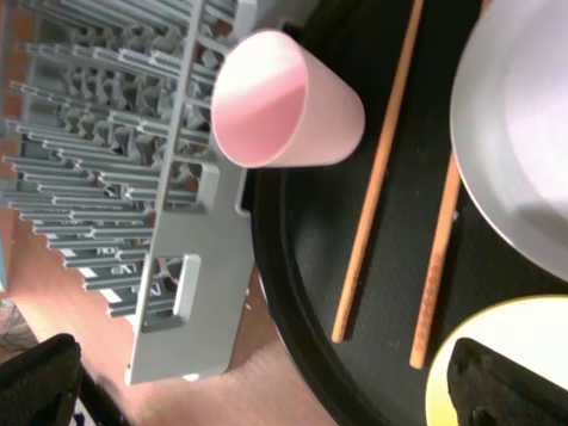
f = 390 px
> How far should the hand move laterally to line up with the chopstick located at (x=405, y=59)?
9.0cm to the right
> What is the fingertip distance to the round black tray located at (x=365, y=383)?
20.3cm
> Work out how much the end effector should move sideways and vertically to point at the plate located at (x=550, y=100).
14.7cm to the right, then 4.2cm up
